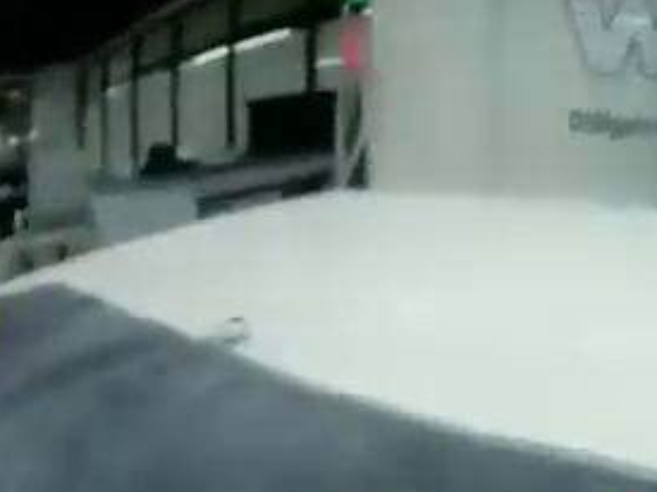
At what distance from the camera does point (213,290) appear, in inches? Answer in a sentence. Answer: From where the picture was taken, point (213,290) is about 19.2 in away.
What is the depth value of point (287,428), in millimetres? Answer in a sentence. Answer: From the viewpoint of this photo, point (287,428) is 234 mm away.
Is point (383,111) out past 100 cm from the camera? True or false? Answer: true
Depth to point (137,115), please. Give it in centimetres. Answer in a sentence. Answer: The camera is separated from point (137,115) by 545.9 cm.
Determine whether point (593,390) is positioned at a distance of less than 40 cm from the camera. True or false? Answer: true
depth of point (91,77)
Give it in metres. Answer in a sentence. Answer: In this image, the depth of point (91,77) is roughly 5.851 m.
